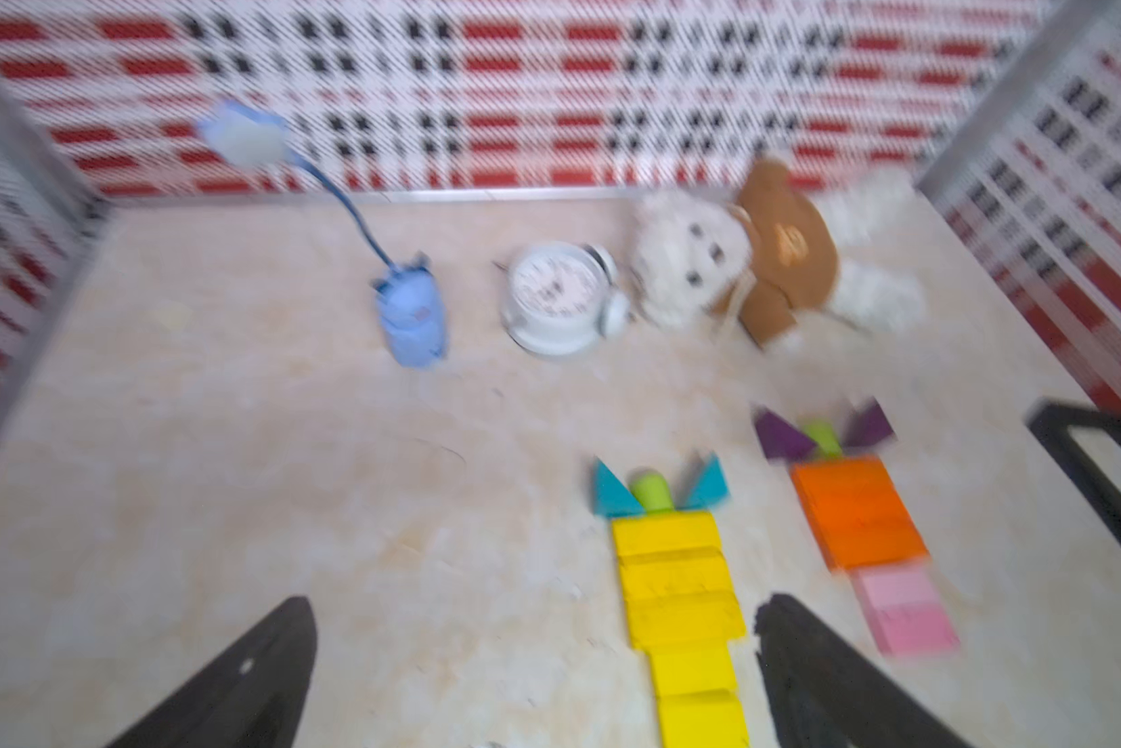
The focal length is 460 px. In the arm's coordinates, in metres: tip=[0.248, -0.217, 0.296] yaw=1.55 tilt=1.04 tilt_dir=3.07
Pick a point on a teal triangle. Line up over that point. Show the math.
Teal triangle: pixel (616, 501)
Spot straight below the gripper: (502, 667)
Offset right in the picture ≈ 0.090 m
Offset up in the picture ≈ 0.109 m
Picture right, in the arm's axes = (cos(yaw), sin(yaw)) = (cos(1.55), sin(1.55)) = (0.021, 1.000)
Picture up, in the arm's axes = (-sin(yaw), cos(yaw)) = (-1.000, 0.021)
Move = offset right × picture right + offset up × picture up = 0.090 × (0.021, 1.000) + 0.109 × (-1.000, 0.021) = (-0.107, 0.092) m
Goal = tip + move = (0.248, -0.217) + (-0.107, 0.092) = (0.141, -0.125) m
Length of the move = √((-0.107)² + 0.092²) = 0.141 m
Lined up already (within 0.02 m)? 0.141 ≥ 0.02, so no
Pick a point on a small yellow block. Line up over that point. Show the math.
Small yellow block: pixel (701, 721)
Spot straight below the gripper: (502, 667)
Offset right in the picture ≈ 0.142 m
Offset up in the picture ≈ -0.031 m
Picture right, in the arm's axes = (cos(yaw), sin(yaw)) = (cos(1.55), sin(1.55)) = (0.021, 1.000)
Picture up, in the arm's axes = (-sin(yaw), cos(yaw)) = (-1.000, 0.021)
Move = offset right × picture right + offset up × picture up = 0.142 × (0.021, 1.000) + (-0.031) × (-1.000, 0.021) = (0.034, 0.141) m
Goal = tip + move = (0.248, -0.217) + (0.034, 0.141) = (0.282, -0.076) m
Length of the move = √(0.034² + 0.141²) = 0.145 m
Lined up already (within 0.02 m)? 0.145 ≥ 0.02, so no
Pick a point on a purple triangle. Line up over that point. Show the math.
Purple triangle: pixel (782, 440)
Spot straight below the gripper: (502, 667)
Offset right in the picture ≈ 0.251 m
Offset up in the picture ≈ 0.166 m
Picture right, in the arm's axes = (cos(yaw), sin(yaw)) = (cos(1.55), sin(1.55)) = (0.021, 1.000)
Picture up, in the arm's axes = (-sin(yaw), cos(yaw)) = (-1.000, 0.021)
Move = offset right × picture right + offset up × picture up = 0.251 × (0.021, 1.000) + 0.166 × (-1.000, 0.021) = (-0.161, 0.254) m
Goal = tip + move = (0.248, -0.217) + (-0.161, 0.254) = (0.087, 0.037) m
Length of the move = √((-0.161)² + 0.254²) = 0.301 m
Lined up already (within 0.02 m)? 0.301 ≥ 0.02, so no
